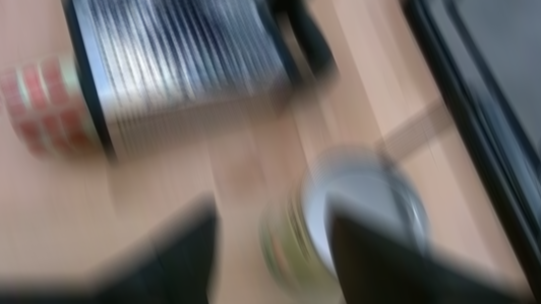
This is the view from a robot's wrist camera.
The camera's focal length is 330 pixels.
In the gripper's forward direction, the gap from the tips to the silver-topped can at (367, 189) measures 62 millimetres.
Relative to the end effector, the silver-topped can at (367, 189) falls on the right.
